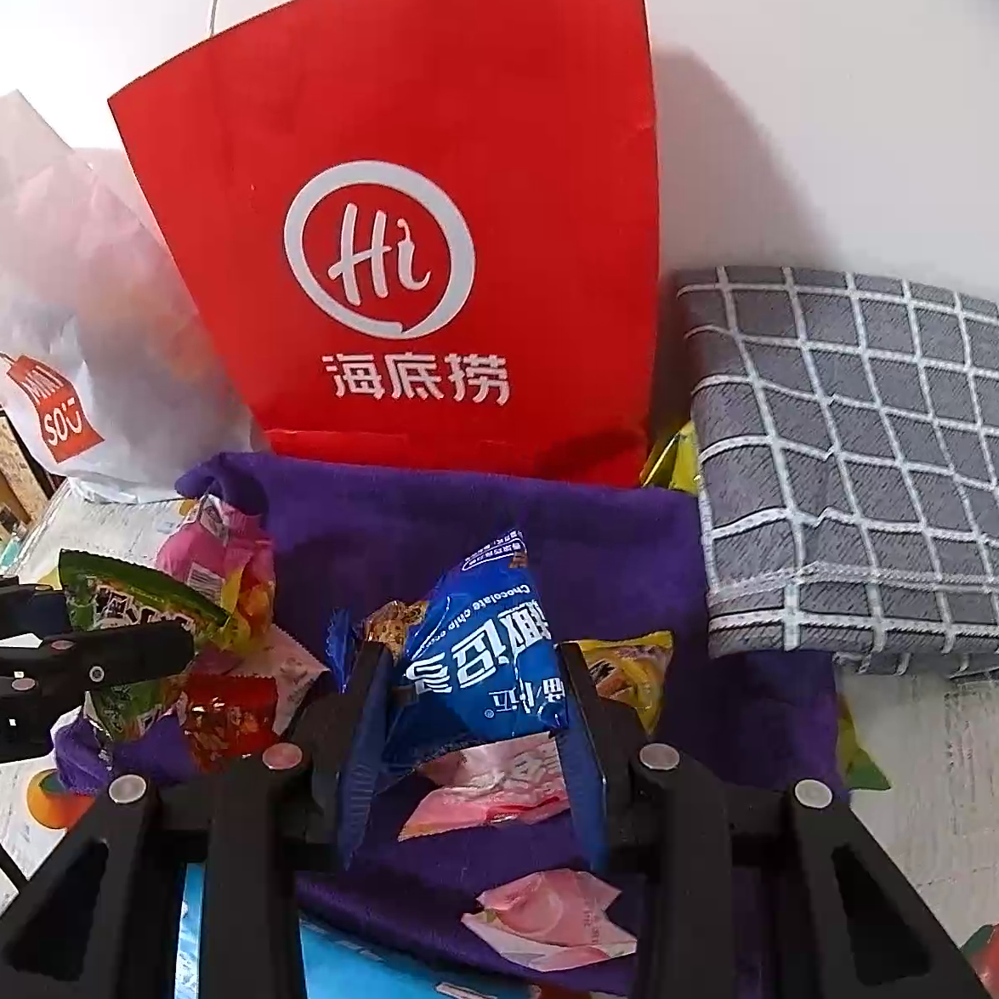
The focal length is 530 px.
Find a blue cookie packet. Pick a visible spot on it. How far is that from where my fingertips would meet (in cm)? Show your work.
Where the fingertips would meet: at (475, 669), depth ~ 12.9 cm
Blue cookie packet: at (476, 676), depth ~ 10.5 cm
Ahead = object depth - fingertip depth = 10.5 - 12.9 = -2.4 cm
Right of the fingertips ~ 0.0 cm
Down from the fingertips ~ -0.5 cm
Distance = sqrt(ahead**2 + right**2 + down**2) = sqrt((-2.4)**2 + 0.0**2 + (-0.5)**2) = 2.5 cm
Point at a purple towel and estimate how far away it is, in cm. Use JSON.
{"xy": [363, 538], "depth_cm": 29.2}
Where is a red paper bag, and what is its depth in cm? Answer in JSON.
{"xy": [400, 181], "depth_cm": 16.2}
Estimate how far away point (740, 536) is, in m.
0.20
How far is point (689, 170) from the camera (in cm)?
22.9
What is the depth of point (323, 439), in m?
0.29
